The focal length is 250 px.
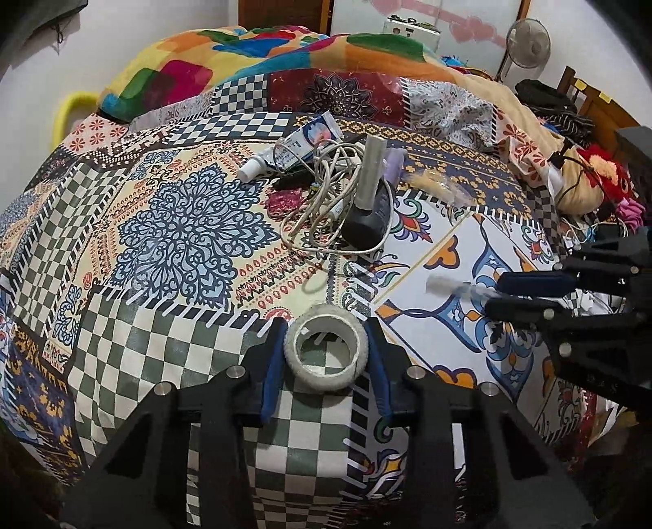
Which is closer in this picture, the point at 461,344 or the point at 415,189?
the point at 461,344

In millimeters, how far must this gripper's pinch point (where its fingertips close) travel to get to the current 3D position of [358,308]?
21

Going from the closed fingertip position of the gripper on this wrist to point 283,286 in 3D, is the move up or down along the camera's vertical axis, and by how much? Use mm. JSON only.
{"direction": "up", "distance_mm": 21}

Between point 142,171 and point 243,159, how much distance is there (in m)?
0.12

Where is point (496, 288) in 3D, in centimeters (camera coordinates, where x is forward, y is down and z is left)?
(15.0, 1.9, -12.2)

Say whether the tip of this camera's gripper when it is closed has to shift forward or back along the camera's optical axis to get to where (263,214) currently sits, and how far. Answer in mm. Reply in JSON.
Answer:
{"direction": "forward", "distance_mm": 37}

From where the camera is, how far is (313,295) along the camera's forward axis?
139 millimetres

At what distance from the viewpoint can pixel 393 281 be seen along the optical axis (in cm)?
14.8

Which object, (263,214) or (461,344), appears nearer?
(461,344)

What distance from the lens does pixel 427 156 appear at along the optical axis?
0.744 feet

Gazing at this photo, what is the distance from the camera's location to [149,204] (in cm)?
17.0

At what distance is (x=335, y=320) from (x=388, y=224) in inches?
2.90

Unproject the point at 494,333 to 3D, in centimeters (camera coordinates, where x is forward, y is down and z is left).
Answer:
(13.2, 4.6, -10.9)

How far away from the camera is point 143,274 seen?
5.31 inches

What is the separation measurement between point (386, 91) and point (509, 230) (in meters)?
0.26

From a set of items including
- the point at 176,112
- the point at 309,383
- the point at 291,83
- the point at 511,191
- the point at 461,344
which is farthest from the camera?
the point at 176,112

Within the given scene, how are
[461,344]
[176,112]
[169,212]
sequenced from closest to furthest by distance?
[461,344] → [169,212] → [176,112]

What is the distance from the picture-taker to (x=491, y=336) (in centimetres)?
13.1

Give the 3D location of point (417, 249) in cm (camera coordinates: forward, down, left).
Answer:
(16.2, -0.9, -6.1)

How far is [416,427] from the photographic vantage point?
0.178 ft

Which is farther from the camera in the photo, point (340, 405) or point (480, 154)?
point (480, 154)

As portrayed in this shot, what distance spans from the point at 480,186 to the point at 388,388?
0.23m

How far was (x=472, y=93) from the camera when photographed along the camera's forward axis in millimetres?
285

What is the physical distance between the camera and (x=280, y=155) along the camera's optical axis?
0.613 ft

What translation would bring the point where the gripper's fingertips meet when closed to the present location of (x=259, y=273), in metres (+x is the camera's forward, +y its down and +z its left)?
(0.013, -0.028, 0.039)

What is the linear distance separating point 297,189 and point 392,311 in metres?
0.11

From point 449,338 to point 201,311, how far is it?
0.14 m
